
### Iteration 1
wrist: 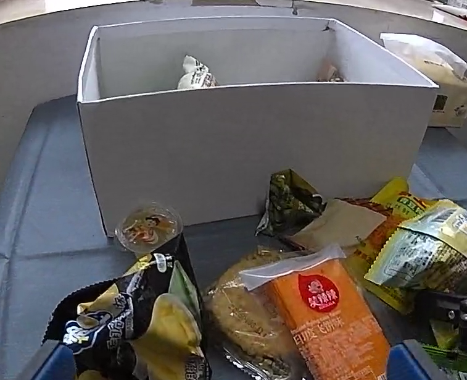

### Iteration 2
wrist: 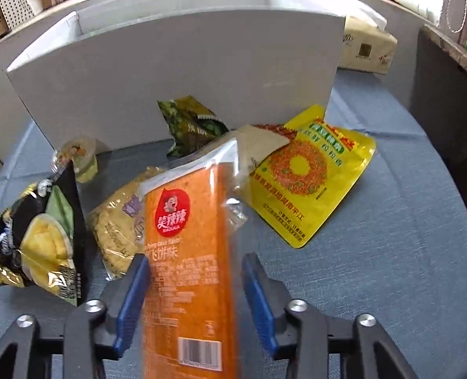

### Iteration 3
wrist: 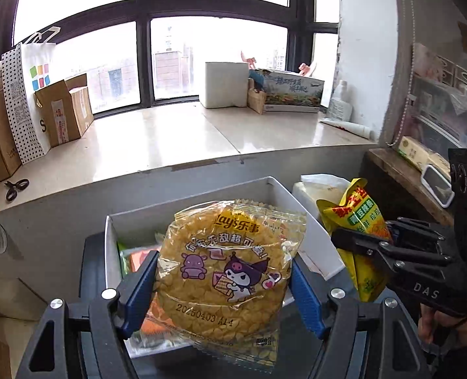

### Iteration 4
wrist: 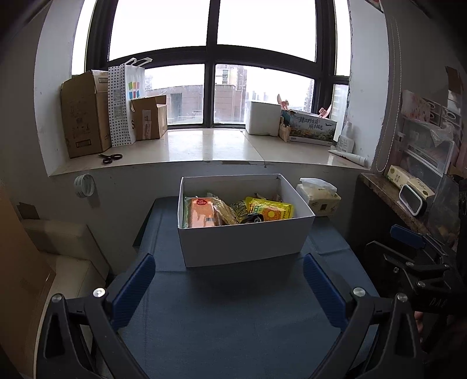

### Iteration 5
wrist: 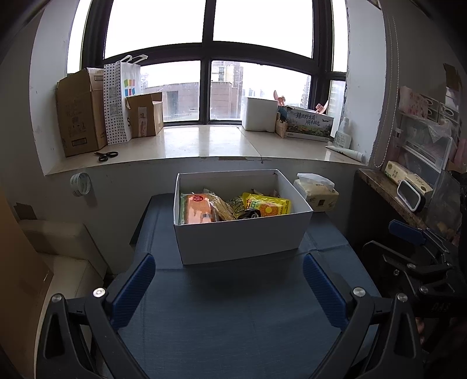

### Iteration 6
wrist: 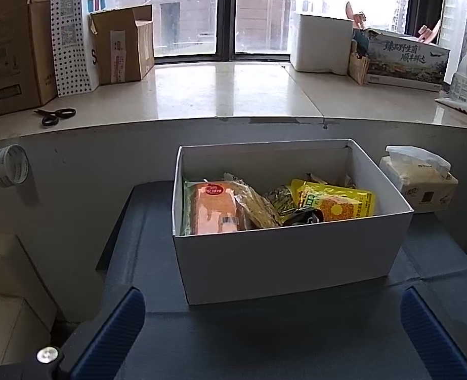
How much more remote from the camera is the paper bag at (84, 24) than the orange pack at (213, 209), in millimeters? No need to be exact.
~250 mm
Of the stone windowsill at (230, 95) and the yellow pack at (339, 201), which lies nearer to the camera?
the yellow pack
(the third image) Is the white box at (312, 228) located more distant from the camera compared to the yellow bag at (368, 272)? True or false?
true
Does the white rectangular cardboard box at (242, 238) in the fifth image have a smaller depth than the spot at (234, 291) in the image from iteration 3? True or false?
false
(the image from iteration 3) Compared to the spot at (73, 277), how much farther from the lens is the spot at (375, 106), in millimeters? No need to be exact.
~144 mm
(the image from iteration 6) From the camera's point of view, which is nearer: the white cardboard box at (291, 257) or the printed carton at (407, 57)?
the white cardboard box
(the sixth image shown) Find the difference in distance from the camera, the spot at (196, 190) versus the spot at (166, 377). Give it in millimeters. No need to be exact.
~151 mm
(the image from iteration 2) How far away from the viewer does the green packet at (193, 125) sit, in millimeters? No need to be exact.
~176 mm
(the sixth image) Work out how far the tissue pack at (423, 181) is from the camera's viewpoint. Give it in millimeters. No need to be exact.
~471 mm
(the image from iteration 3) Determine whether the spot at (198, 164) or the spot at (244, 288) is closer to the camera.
the spot at (244, 288)
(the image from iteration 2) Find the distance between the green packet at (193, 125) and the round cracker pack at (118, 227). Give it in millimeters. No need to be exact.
~92 mm
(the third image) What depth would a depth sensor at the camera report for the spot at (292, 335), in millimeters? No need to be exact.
~239 mm
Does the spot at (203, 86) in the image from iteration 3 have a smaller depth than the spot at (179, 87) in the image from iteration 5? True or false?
true
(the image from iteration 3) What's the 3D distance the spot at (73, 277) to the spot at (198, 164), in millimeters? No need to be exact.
~498 mm
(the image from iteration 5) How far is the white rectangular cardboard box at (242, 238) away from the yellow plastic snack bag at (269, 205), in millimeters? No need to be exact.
~128 mm
